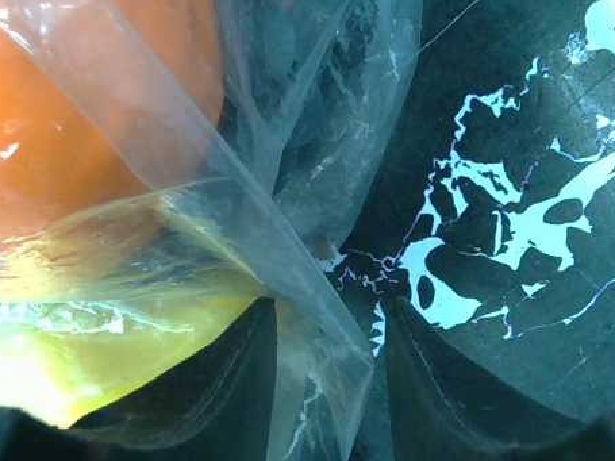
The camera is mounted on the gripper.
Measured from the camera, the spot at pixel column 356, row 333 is 17 centimetres away.
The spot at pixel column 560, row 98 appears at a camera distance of 14 centimetres.
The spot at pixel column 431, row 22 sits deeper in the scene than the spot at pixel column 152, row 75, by 5 centimetres.
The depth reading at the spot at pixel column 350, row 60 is 15 centimetres.
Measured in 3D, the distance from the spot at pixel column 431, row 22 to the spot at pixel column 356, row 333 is 9 centimetres.
